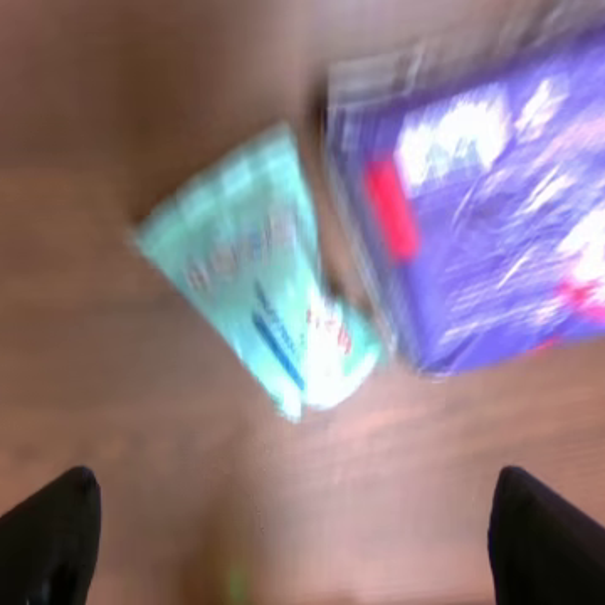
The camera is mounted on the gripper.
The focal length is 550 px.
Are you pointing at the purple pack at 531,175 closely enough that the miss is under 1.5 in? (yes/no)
No
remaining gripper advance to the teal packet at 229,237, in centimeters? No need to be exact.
17
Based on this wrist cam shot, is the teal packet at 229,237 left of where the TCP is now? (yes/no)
Yes
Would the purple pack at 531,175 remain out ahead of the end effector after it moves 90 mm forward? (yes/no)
Yes
